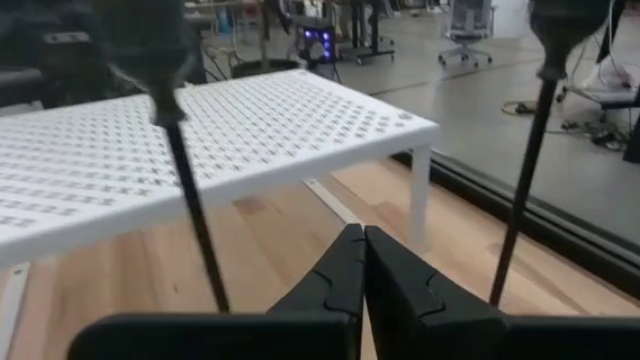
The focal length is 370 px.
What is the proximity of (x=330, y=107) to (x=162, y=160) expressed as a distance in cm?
13.1

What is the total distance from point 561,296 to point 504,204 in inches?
4.35

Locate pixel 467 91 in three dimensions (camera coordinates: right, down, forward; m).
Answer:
(1.516, -0.908, 3.713)

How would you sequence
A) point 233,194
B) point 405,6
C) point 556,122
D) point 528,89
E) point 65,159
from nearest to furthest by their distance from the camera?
point 233,194
point 65,159
point 556,122
point 528,89
point 405,6

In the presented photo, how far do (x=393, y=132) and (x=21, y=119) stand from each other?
0.29 metres

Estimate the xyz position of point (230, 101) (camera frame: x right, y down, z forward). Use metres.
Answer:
(-0.077, -0.067, 0.318)

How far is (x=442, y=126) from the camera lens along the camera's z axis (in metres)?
2.94

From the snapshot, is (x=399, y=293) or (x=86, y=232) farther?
(x=86, y=232)

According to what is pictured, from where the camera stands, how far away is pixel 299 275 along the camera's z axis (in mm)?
322

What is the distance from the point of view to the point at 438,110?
327.9 cm

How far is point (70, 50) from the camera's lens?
0.46 m

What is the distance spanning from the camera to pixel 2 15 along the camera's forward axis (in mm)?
411

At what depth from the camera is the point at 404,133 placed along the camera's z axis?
237 mm

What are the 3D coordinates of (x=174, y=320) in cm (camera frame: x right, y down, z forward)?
(-1.4, 1.4, 3.7)

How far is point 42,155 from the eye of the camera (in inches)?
9.17

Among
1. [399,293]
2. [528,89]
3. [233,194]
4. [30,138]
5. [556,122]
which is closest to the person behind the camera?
[399,293]

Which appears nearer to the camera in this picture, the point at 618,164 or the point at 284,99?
the point at 284,99

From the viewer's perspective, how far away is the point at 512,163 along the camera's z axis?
2307 mm

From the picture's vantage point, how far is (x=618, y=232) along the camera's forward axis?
165.6 centimetres

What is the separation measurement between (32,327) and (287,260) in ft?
0.67

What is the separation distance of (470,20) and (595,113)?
2.53 m

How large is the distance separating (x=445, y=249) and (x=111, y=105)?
0.33m

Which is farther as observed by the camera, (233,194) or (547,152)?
(547,152)
